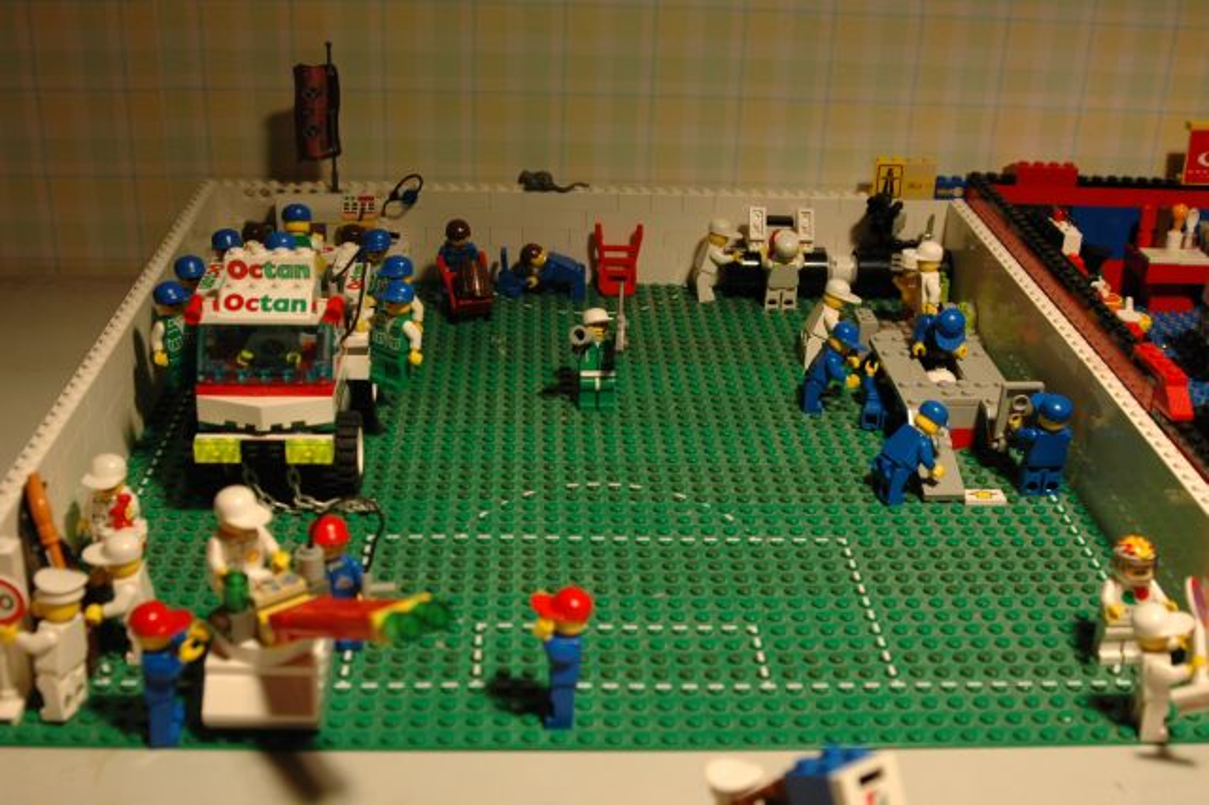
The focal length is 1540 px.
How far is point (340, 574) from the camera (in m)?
0.463
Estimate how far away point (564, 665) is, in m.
0.434
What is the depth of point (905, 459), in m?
0.570
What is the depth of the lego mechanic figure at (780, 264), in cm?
76.1
